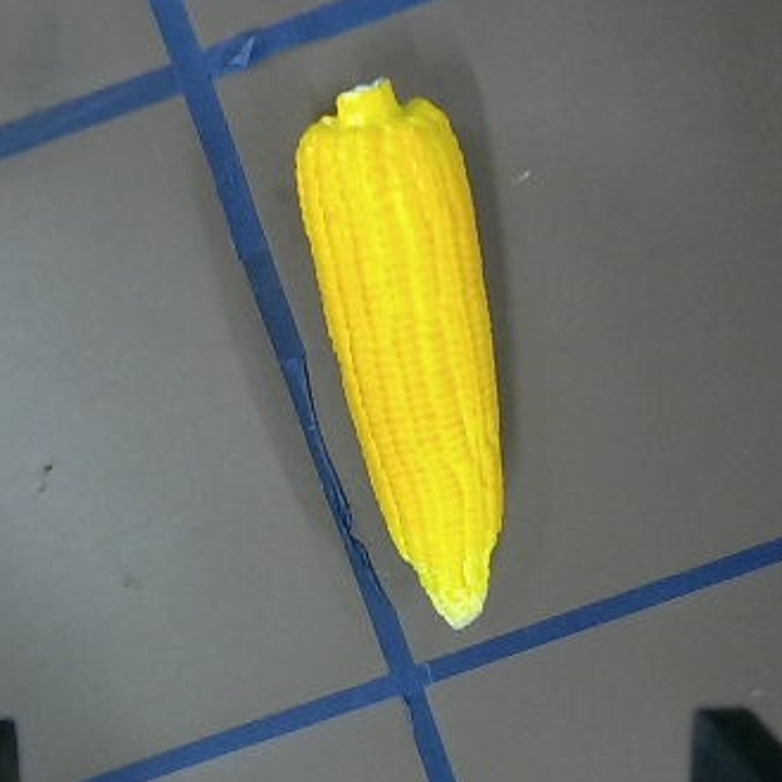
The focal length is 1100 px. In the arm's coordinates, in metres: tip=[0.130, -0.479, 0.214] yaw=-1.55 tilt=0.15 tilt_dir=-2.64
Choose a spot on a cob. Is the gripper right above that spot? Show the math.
Cob: pixel (386, 198)
Spot straight below the gripper: (258, 358)
Offset right in the image ≈ 0.035 m
Offset up in the image ≈ 0.058 m
Image right, in the arm's axes = (cos(yaw), sin(yaw)) = (cos(-1.55), sin(-1.55)) = (0.021, -1.000)
Image up, in the arm's axes = (-sin(yaw), cos(yaw)) = (1.000, 0.021)
Move = offset right × image right + offset up × image up = 0.035 × (0.021, -1.000) + 0.058 × (1.000, 0.021) = (0.059, -0.034) m
New position = tip + move = (0.130, -0.479) + (0.059, -0.034) = (0.189, -0.513) m
Distance to move = √(0.059² + (-0.034)²) = 0.068 m
Lined up (within 0.02 m)? 0.068 ≥ 0.02, so no
